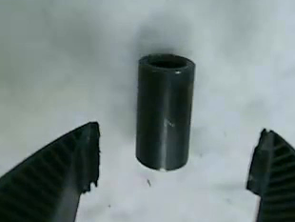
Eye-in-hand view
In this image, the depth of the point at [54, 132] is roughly 16 cm.
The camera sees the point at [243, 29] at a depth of 14 cm.
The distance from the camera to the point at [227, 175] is 17 cm.
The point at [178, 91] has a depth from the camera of 13 cm.
